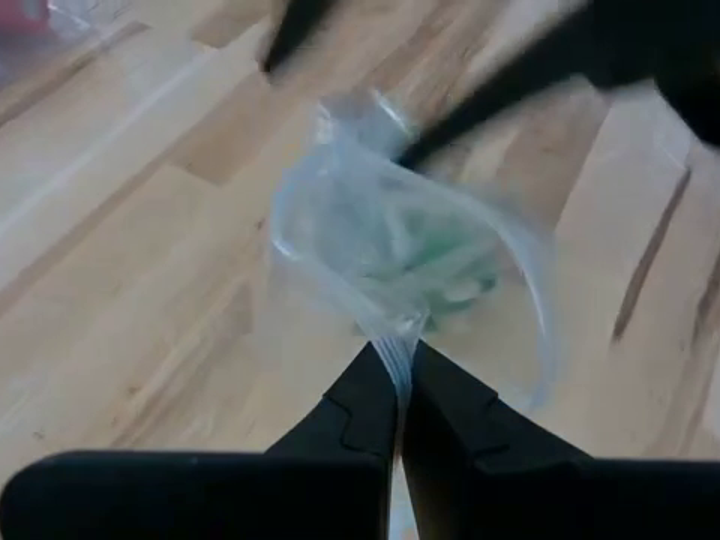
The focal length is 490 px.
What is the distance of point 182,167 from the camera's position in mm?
294

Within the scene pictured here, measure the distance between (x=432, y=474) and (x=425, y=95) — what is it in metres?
0.304

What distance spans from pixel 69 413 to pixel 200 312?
0.074 m

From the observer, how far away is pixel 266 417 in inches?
8.64

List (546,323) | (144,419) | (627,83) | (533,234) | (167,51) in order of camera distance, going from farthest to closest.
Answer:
(167,51)
(533,234)
(546,323)
(144,419)
(627,83)

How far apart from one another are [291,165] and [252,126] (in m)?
0.046

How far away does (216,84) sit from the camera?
0.338 meters

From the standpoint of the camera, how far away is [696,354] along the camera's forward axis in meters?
0.234

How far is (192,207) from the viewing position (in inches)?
10.89

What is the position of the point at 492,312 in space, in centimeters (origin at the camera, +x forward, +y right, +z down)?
(24.5, 6.5, 2.1)

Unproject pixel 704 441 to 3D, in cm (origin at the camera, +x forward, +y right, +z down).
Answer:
(21.3, 14.7, 7.3)

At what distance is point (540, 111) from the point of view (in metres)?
0.328

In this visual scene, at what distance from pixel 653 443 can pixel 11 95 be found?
43.8cm

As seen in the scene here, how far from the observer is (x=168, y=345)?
234 mm

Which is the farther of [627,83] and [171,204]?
[171,204]

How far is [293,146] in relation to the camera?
1.003 ft

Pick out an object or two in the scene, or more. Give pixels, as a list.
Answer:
- clear plastic bag (405, 255)

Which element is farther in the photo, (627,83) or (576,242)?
(576,242)
